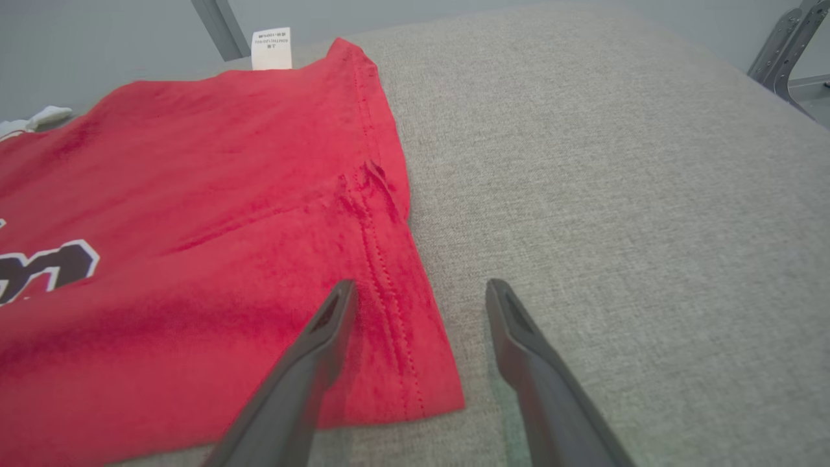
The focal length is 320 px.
> What's the camera's distance to the white care label at [271, 48]?
210 millimetres, roughly.
> How wide should I open the fingers to get around the white care label at [271, 48]?
Probably around 26 millimetres.
